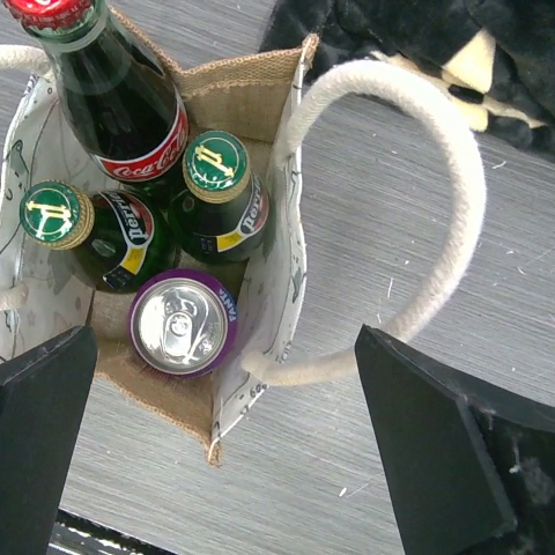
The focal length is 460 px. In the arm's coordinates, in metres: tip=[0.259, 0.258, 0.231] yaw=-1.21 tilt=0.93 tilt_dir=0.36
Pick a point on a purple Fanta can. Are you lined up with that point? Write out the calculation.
Purple Fanta can: pixel (182, 324)
Where the gripper would land if lowered vertically: (226, 325)
Gap right in the picture ≈ -0.024 m
Gap up in the picture ≈ 0.001 m
Picture right, in the arm's axes = (cos(yaw), sin(yaw)) = (cos(-1.21), sin(-1.21)) = (0.353, -0.936)
Picture up, in the arm's axes = (-sin(yaw), cos(yaw)) = (0.936, 0.353)
Move = gap right × picture right + gap up × picture up = -0.024 × (0.353, -0.936) + 0.001 × (0.936, 0.353) = (-0.008, 0.023) m
Goal = tip + move = (0.259, 0.258) + (-0.008, 0.023) = (0.251, 0.281) m
Distance to move = √((-0.008)² + 0.023²) = 0.024 m
Lined up (within 0.02 m)? 0.024 ≥ 0.02, so no
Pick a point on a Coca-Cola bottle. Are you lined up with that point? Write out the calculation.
Coca-Cola bottle: pixel (116, 100)
Where the gripper would land if lowered vertically: (226, 325)
Gap right in the picture ≈ -0.044 m
Gap up in the picture ≈ 0.093 m
Picture right, in the arm's axes = (cos(yaw), sin(yaw)) = (cos(-1.21), sin(-1.21)) = (0.353, -0.936)
Picture up, in the arm's axes = (-sin(yaw), cos(yaw)) = (0.936, 0.353)
Move = gap right × picture right + gap up × picture up = -0.044 × (0.353, -0.936) + 0.093 × (0.936, 0.353) = (0.072, 0.074) m
Goal = tip + move = (0.259, 0.258) + (0.072, 0.074) = (0.331, 0.332) m
Distance to move = √(0.072² + 0.074²) = 0.103 m
Lined up (within 0.02 m)? 0.103 ≥ 0.02, so no
